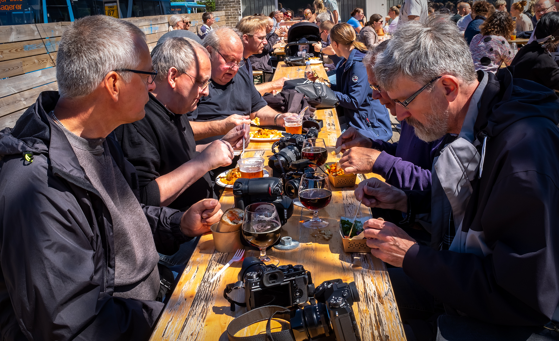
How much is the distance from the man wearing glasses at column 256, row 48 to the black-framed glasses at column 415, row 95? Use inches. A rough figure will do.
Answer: 80 in
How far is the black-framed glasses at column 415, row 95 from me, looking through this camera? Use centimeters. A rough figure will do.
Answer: It's roughly 120 cm from the lens.
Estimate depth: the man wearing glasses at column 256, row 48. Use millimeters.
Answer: Roughly 3084 mm.
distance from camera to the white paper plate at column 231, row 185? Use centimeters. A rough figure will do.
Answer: The white paper plate at column 231, row 185 sits about 146 cm away.
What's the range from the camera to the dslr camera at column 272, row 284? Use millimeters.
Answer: About 912 mm from the camera.
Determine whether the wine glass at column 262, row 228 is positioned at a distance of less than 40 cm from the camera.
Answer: Nope
